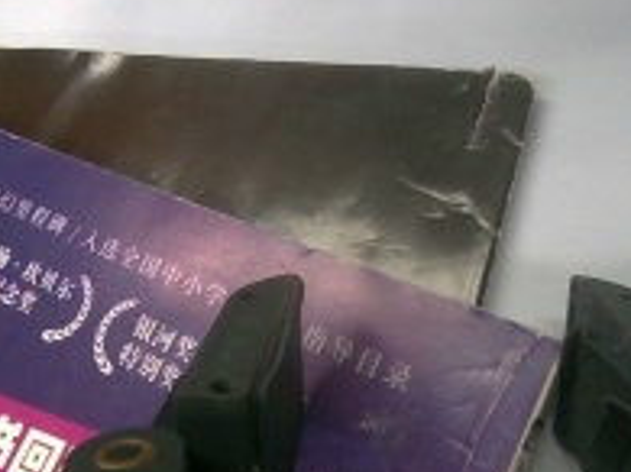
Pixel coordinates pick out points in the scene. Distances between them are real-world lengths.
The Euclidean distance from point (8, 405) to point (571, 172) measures 11.0 cm.
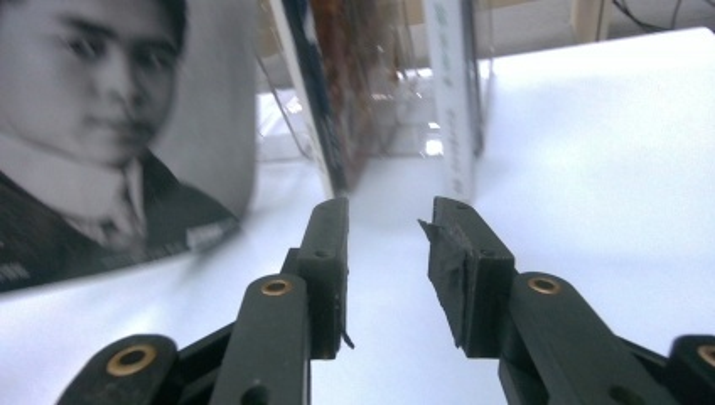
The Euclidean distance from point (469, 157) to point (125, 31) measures 19.4 cm.
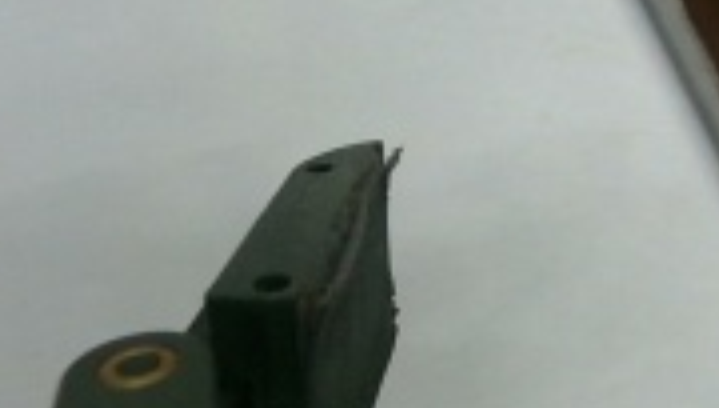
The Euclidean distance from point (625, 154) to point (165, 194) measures 9.0 cm.
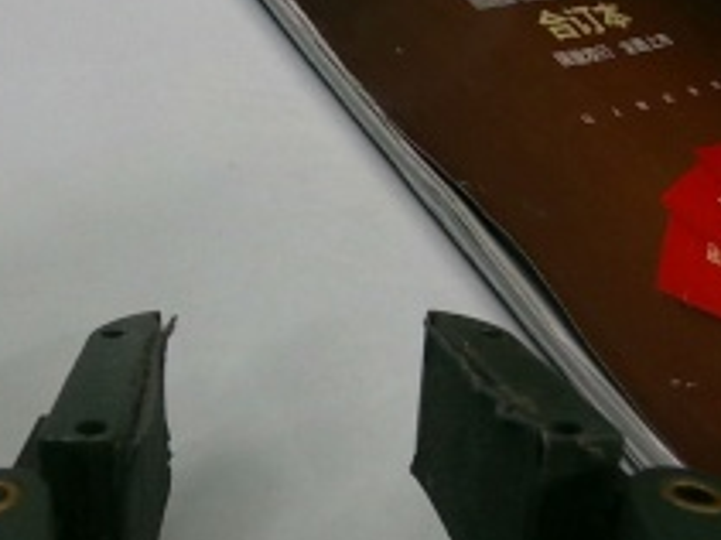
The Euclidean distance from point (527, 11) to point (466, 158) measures 8.1 cm.
